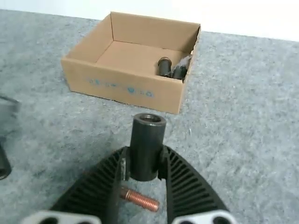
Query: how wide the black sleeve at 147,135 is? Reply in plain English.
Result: For the black sleeve at 147,135, the width is 0.02 m.
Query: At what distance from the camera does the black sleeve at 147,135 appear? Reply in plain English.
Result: Measured from the camera, the black sleeve at 147,135 is 0.12 m away.
